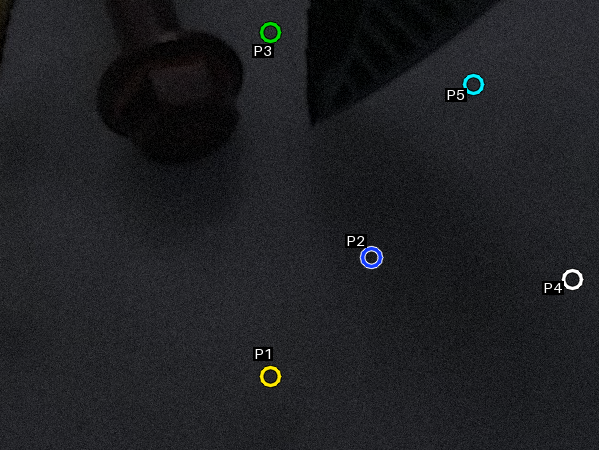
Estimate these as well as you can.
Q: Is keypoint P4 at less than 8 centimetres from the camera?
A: No.
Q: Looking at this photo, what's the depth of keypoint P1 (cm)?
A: ~10.8 centimetres.
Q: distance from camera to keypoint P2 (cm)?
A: ~11.4 centimetres.
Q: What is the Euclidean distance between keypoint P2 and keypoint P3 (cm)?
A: ~4.0 centimetres.
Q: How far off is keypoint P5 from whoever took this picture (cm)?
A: ~12.5 centimetres.
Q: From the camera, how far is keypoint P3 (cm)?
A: ~13.0 centimetres.
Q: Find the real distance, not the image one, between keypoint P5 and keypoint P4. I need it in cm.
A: ~3.2 centimetres.
